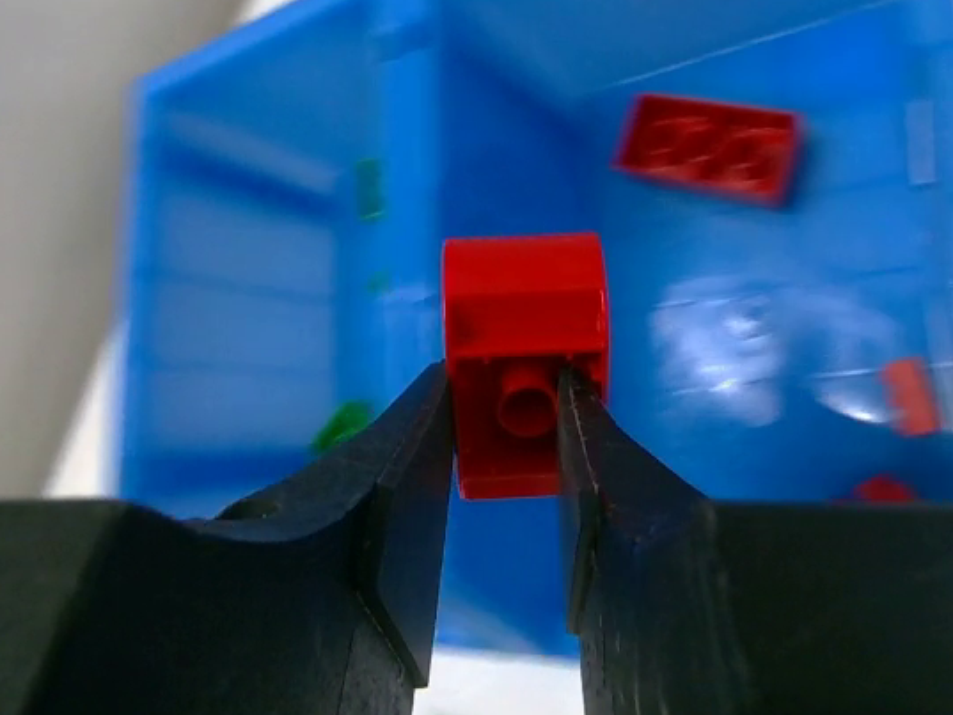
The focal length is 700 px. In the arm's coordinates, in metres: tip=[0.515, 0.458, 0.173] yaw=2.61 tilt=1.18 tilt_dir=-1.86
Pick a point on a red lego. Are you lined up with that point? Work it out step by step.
Red lego: pixel (522, 298)
Spot straight below the gripper: (504, 384)
Gap right in the picture ≈ 0.014 m
Gap up in the picture ≈ 0.014 m
Picture right, in the arm's axes = (cos(yaw), sin(yaw)) = (cos(2.61), sin(2.61)) = (-0.862, 0.507)
Picture up, in the arm's axes = (-sin(yaw), cos(yaw)) = (-0.507, -0.862)
Move = gap right * picture right + gap up * picture up = 0.014 * (-0.862, 0.507) + 0.014 * (-0.507, -0.862) = (-0.019, -0.005) m
New position = tip + move = (0.515, 0.458) + (-0.019, -0.005) = (0.496, 0.453) m
Distance to move = sqrt((-0.019)^2 + (-0.005)^2) = 0.01965 m
Lined up (within 0.02 m)? 0.01965 < 0.02, so yes
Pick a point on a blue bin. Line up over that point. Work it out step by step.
Blue bin: pixel (442, 94)
Spot straight below the gripper: (504, 384)
Gap right in the picture ≈ -0.046 m
Gap up in the picture ≈ 0.098 m
Picture right, in the arm's axes = (cos(yaw), sin(yaw)) = (cos(2.61), sin(2.61)) = (-0.862, 0.507)
Picture up, in the arm's axes = (-sin(yaw), cos(yaw)) = (-0.507, -0.862)
Move = gap right * picture right + gap up * picture up = -0.046 * (-0.862, 0.507) + 0.098 * (-0.507, -0.862) = (-0.010, -0.108) m
New position = tip + move = (0.515, 0.458) + (-0.010, -0.108) = (0.505, 0.350) m
Distance to move = sqrt((-0.010)^2 + (-0.108)^2) = 0.108 m
Already lined up (within 0.02 m)? 0.108 >= 0.02, so no
